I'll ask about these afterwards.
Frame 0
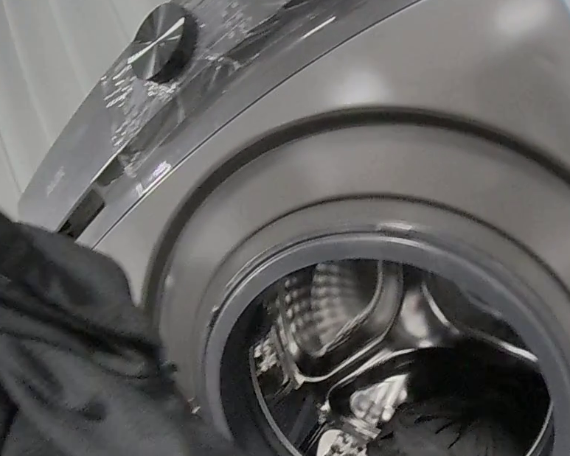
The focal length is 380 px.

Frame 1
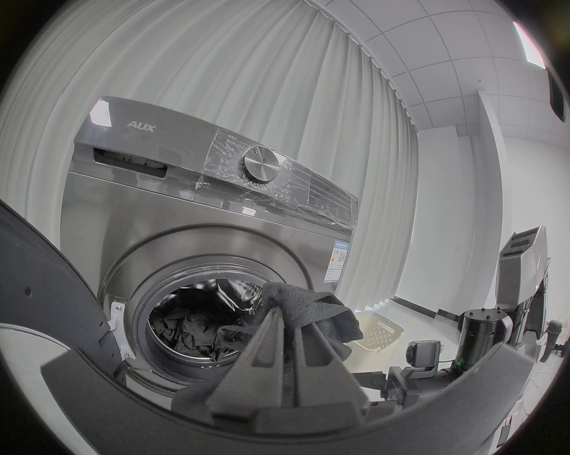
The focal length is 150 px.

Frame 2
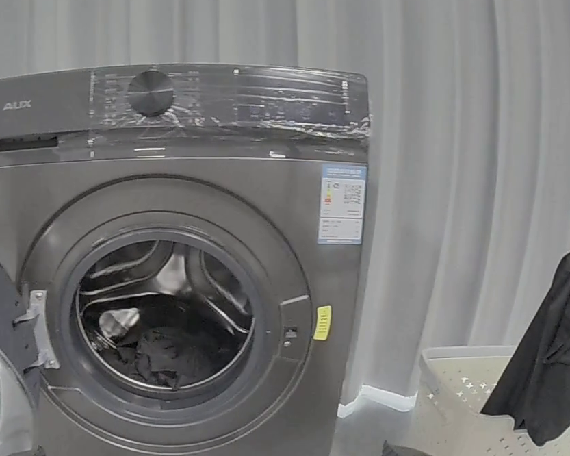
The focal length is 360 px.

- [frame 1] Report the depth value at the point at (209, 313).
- About 44.7 cm.
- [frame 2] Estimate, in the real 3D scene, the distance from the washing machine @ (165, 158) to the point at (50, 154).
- About 16.1 cm.
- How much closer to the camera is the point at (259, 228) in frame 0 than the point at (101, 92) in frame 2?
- 12.0 cm.
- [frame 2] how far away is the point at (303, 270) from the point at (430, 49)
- About 82.7 cm.
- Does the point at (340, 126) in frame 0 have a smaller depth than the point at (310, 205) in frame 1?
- Yes.
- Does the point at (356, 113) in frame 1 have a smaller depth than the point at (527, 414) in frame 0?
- No.
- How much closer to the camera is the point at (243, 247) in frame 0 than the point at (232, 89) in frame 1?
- 26.2 cm.
